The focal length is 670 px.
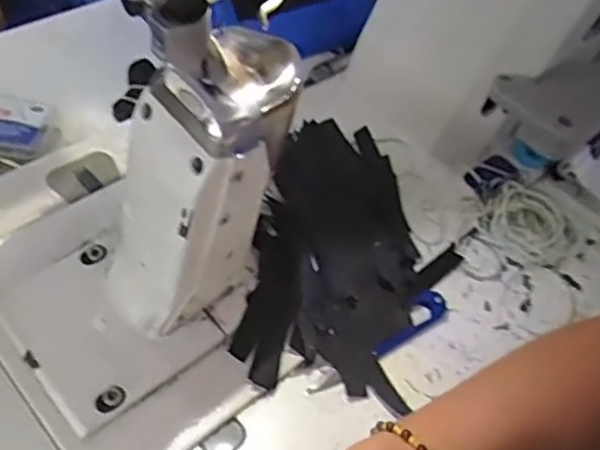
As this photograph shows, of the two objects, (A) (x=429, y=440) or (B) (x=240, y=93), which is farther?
(A) (x=429, y=440)

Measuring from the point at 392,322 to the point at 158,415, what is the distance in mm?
162

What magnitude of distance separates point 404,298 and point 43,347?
233 mm

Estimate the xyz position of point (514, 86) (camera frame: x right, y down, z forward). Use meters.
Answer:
(0.147, -0.095, 0.468)

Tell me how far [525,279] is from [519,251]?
0.022 m

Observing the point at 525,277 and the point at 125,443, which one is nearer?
the point at 125,443

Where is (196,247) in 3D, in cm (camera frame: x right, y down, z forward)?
(-5.3, 1.2, 33.8)

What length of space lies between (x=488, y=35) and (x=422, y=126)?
0.202 metres

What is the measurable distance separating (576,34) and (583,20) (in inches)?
0.75

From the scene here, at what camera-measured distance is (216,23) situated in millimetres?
305

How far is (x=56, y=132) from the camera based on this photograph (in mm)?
514

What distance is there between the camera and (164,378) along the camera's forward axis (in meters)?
0.387

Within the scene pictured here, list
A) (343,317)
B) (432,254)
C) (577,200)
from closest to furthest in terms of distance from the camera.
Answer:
1. (343,317)
2. (432,254)
3. (577,200)

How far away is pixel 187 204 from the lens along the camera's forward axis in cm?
30.8

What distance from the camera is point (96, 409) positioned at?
364 millimetres

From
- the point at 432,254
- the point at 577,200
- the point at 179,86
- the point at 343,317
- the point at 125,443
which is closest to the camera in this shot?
the point at 179,86

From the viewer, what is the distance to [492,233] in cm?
50.7

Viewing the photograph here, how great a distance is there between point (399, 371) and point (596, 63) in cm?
30.6

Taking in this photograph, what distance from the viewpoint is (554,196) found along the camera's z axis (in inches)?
21.44

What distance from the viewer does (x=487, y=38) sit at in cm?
43.1

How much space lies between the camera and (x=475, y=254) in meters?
0.499

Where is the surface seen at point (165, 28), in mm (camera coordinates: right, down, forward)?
(-49, -72, 242)

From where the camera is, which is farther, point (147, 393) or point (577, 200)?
point (577, 200)
